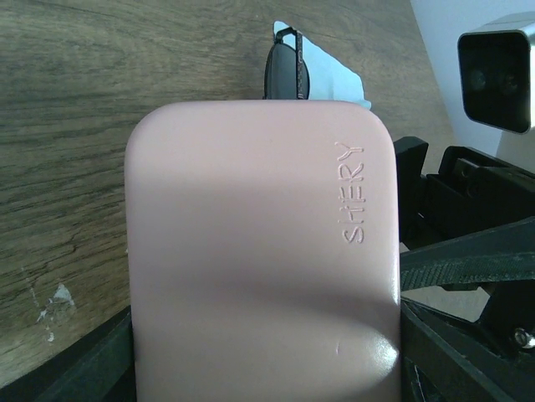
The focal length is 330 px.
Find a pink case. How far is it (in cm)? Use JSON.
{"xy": [262, 201], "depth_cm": 7.7}
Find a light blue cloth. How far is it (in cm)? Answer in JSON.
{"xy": [333, 83], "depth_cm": 32.8}
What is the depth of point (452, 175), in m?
0.182
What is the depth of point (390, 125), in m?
0.400
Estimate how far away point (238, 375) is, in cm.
7.6
